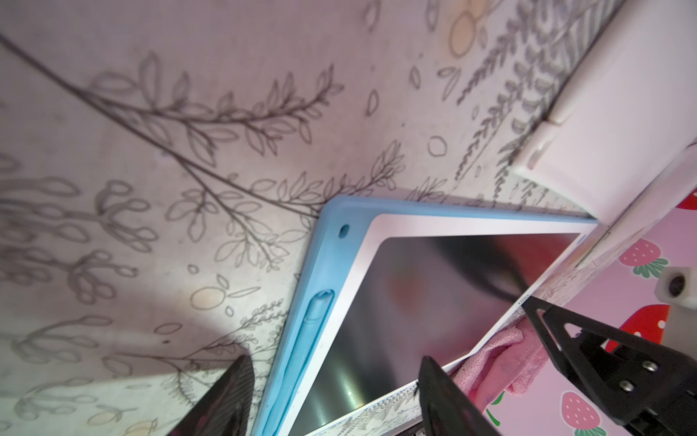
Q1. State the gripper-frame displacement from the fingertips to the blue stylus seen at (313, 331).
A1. Left by 0.011 meters; up by 0.007 meters; forward by 0.008 meters.

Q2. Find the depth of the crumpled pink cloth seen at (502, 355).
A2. ~0.348 meters.

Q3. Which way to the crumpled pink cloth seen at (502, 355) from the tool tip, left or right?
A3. Right.

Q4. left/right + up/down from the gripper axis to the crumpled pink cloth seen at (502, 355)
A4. Right by 0.231 meters; down by 0.225 meters.

